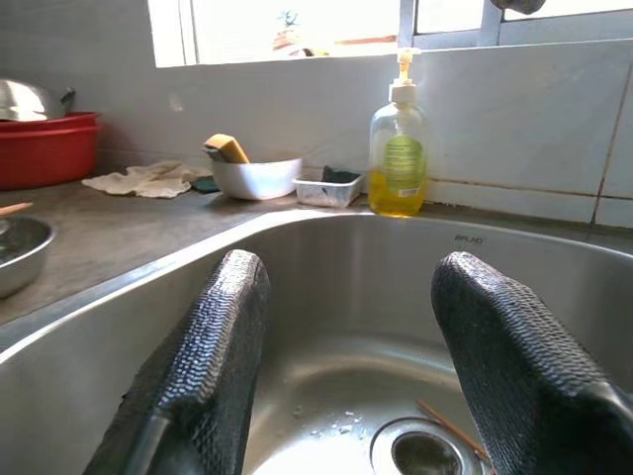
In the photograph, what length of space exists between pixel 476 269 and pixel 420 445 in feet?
1.28

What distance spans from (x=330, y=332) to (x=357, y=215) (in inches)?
5.94

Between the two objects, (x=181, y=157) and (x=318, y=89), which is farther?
(x=181, y=157)

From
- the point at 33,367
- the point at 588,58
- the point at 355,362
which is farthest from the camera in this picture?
the point at 355,362

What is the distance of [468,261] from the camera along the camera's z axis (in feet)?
0.30

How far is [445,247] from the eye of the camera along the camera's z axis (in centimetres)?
46.0

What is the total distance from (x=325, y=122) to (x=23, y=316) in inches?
16.33

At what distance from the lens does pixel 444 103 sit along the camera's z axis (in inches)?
18.64

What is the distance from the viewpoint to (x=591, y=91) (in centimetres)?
40.2

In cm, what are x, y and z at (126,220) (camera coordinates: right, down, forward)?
(-22.7, -1.4, 47.5)

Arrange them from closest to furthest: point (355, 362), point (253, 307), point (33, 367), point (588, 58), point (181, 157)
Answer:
point (253, 307)
point (33, 367)
point (588, 58)
point (355, 362)
point (181, 157)

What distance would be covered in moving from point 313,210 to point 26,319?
31.2 cm

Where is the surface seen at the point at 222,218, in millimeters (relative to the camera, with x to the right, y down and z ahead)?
(-112, -17, 474)

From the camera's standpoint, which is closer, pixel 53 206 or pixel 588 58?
pixel 588 58

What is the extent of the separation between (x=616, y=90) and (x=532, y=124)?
0.249ft

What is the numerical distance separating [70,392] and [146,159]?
605 millimetres

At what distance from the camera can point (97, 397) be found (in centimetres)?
28.2

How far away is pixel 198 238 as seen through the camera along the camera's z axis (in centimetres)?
40.6

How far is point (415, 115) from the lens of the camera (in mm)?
446

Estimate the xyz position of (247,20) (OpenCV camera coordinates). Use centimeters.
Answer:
(-14.0, -42.9, 80.9)

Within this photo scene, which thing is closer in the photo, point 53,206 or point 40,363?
point 40,363

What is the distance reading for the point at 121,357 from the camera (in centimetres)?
29.9

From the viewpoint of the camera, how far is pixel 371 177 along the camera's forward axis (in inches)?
19.04
